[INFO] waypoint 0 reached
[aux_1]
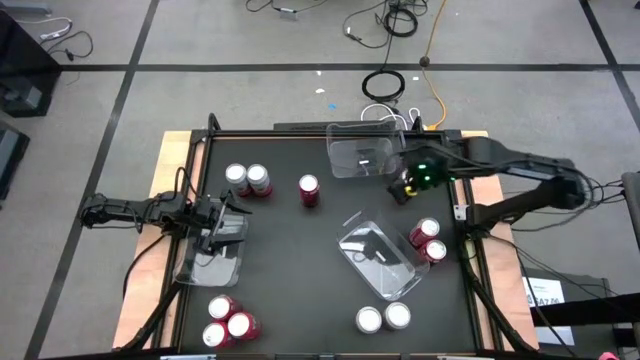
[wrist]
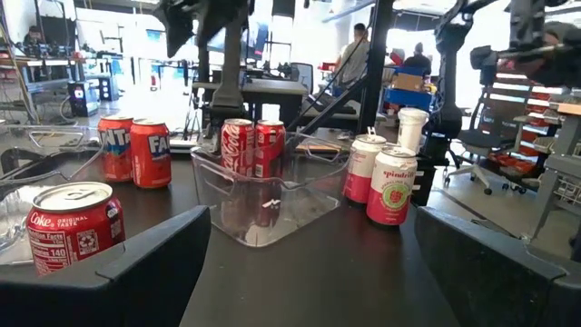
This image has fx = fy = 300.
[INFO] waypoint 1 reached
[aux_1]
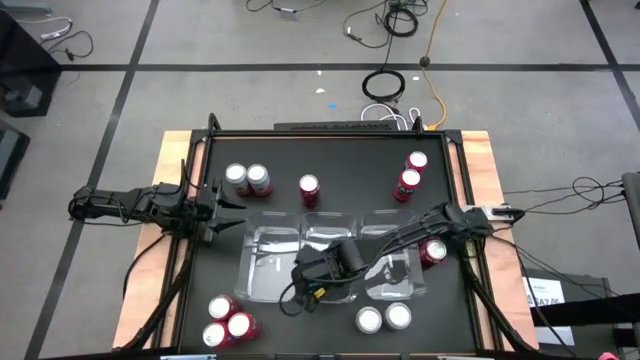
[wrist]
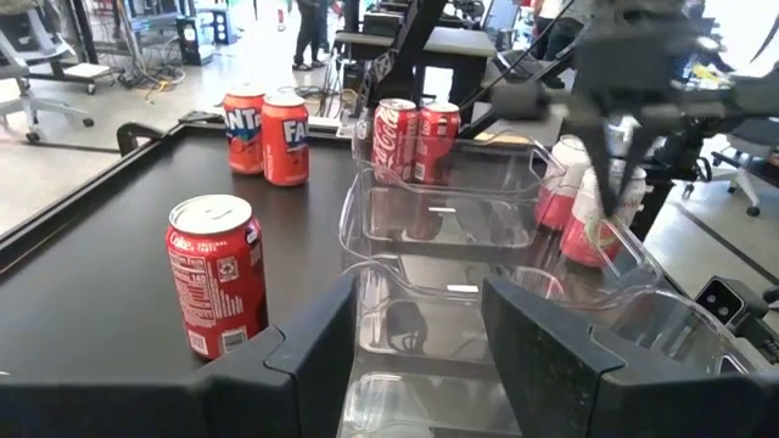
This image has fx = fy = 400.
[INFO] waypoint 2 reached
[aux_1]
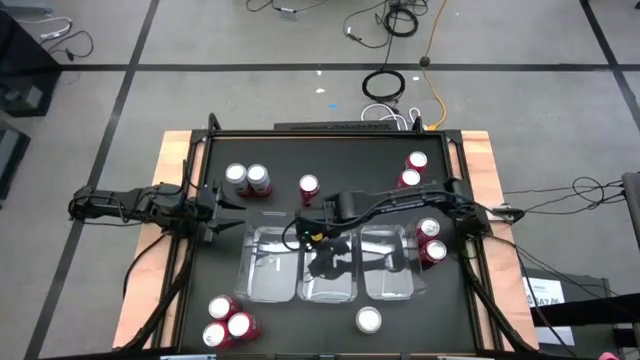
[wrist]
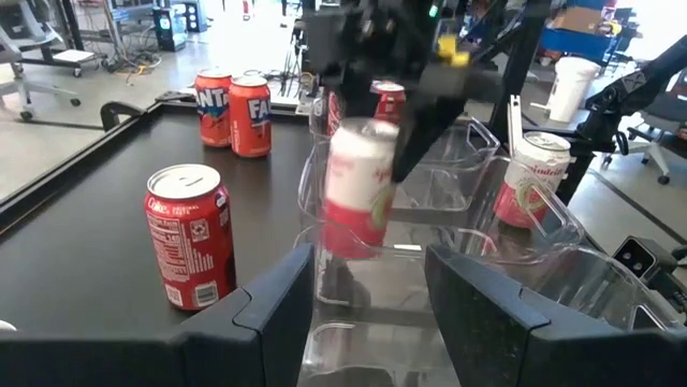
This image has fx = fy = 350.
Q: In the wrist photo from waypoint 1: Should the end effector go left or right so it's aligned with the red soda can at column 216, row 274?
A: left
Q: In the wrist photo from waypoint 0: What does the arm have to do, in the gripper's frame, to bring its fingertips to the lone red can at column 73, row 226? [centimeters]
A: left: 17.9, down: 6.5, forward: 9.7
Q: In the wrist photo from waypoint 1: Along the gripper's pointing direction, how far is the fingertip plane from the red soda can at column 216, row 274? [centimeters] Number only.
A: 14.8
